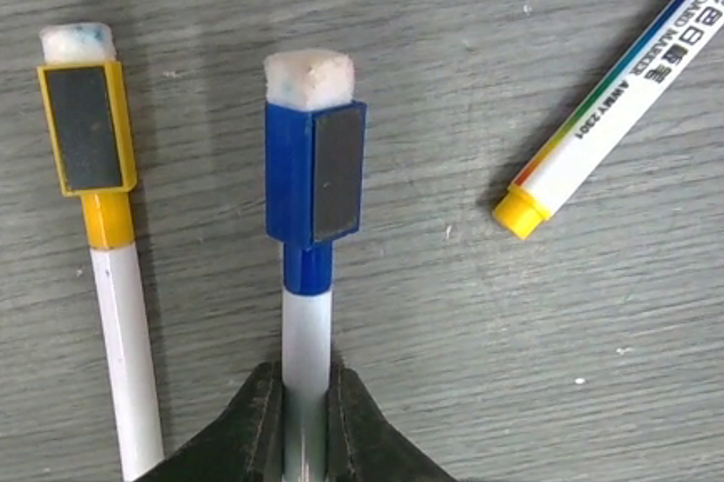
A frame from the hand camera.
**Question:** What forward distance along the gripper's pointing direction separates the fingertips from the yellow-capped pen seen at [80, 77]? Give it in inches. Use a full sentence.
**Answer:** The approach depth from the fingertips to the yellow-capped pen seen at [80, 77] is about 0.9 inches.

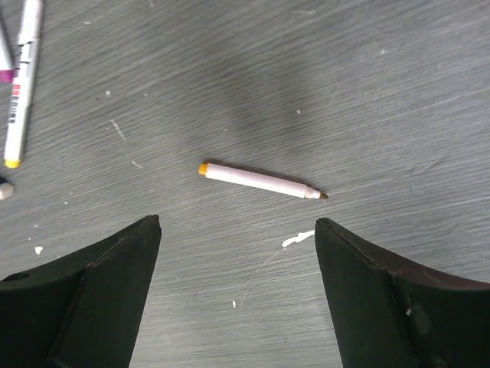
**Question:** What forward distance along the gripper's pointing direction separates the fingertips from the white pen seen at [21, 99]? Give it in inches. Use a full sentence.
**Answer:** The approach depth from the fingertips to the white pen seen at [21, 99] is about 3.6 inches.

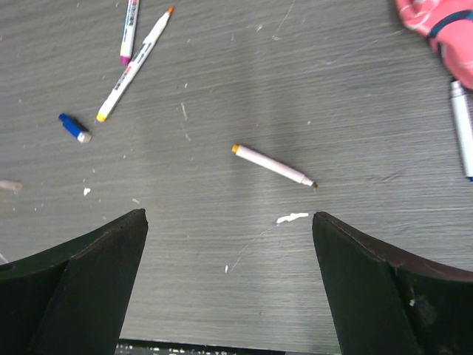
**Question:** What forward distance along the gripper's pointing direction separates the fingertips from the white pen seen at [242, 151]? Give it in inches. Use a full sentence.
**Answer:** The approach depth from the fingertips to the white pen seen at [242, 151] is about 4.6 inches.

